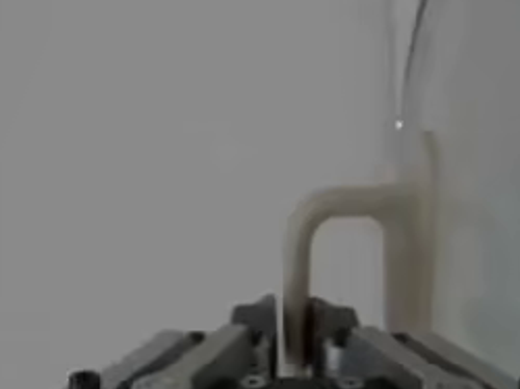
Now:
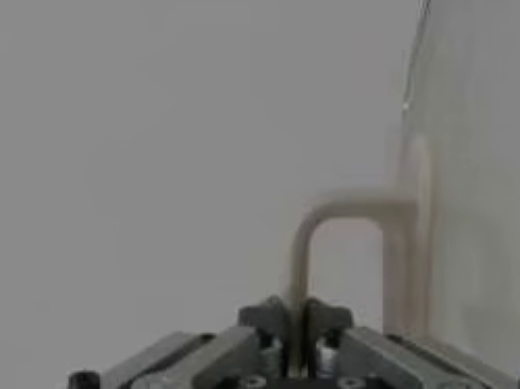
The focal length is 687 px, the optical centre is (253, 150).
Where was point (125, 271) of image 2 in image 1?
out of view
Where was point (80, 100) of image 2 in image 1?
out of view
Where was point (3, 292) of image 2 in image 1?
out of view
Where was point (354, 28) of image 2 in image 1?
out of view
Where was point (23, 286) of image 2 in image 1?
out of view
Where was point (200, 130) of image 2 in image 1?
out of view
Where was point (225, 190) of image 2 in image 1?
out of view
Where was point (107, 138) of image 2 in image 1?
out of view
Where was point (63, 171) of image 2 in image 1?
out of view
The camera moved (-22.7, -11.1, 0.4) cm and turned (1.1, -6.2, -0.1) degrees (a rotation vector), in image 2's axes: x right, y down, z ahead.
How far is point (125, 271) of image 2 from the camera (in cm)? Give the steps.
In image 1: out of view, so can't triangulate
Depth ≈ 53.4 cm
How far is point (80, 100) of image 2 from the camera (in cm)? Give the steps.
In image 1: out of view, so can't triangulate
Depth ≈ 53.2 cm
